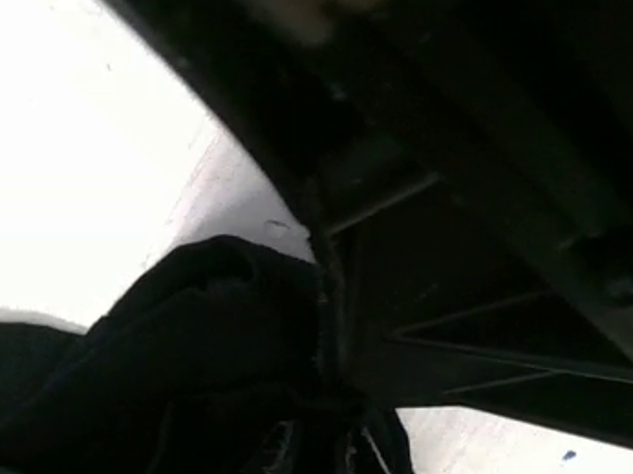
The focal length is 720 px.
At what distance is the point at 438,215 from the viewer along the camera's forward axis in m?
0.08

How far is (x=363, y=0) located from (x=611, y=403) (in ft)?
0.26

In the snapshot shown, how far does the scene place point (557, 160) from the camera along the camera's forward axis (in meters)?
0.05

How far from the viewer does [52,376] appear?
5.71 inches

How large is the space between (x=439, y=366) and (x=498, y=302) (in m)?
0.02

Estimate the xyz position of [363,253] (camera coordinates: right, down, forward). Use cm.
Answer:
(0.6, 0.2, 8.8)

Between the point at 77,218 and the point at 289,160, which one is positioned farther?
the point at 77,218

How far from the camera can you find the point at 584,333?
0.09 metres

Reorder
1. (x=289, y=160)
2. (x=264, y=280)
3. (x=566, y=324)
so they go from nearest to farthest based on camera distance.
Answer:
(x=289, y=160)
(x=566, y=324)
(x=264, y=280)

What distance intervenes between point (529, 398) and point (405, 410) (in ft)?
0.16

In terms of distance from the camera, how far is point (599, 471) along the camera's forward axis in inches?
6.28

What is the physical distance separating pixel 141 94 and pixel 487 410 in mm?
90

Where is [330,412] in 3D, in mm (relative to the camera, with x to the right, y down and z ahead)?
(3, 34, 136)

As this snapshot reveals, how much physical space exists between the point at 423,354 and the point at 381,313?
0.01 meters

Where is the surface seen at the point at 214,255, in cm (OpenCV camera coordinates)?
(-2.0, 0.4, 14.2)

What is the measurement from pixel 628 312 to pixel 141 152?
111 mm

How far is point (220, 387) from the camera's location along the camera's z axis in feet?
0.47

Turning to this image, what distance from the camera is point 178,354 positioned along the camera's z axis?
5.54 inches

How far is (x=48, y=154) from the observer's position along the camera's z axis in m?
0.15

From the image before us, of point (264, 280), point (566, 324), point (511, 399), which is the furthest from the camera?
point (264, 280)

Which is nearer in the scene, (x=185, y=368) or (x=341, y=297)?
(x=341, y=297)

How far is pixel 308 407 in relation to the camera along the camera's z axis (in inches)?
5.50

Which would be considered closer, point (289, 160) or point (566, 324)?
point (289, 160)
